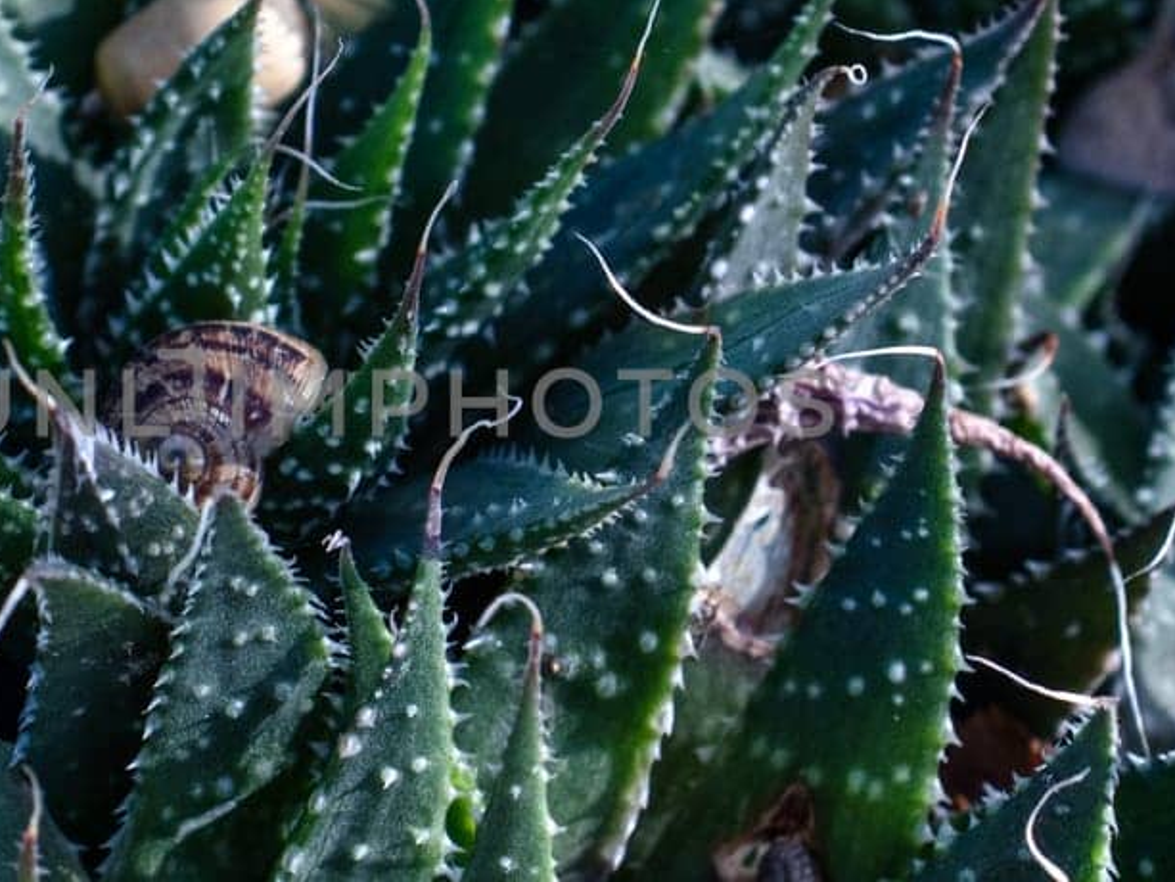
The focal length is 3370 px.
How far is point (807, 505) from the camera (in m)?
0.42
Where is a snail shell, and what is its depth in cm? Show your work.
Pixel: (196, 22)
Edges: (98, 62), (303, 12)
Size in pixels = √((303 − 98)² + (62 − 12)²) = 211 px
Actual size ≈ 2.7 cm
Depth = focal length × actual size / size in pixels = 3370 × 2.7 / 211 = 43.1 cm
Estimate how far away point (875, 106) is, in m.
0.43
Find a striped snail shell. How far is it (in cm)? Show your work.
Pixel: (221, 401)
Edges: (140, 447), (319, 349)
Size in pixels = √((319 − 140)² + (447 − 349)²) = 204 px
Actual size ≈ 2.3 cm
Depth = focal length × actual size / size in pixels = 3370 × 2.3 / 204 = 38.0 cm
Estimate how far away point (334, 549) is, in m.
0.38
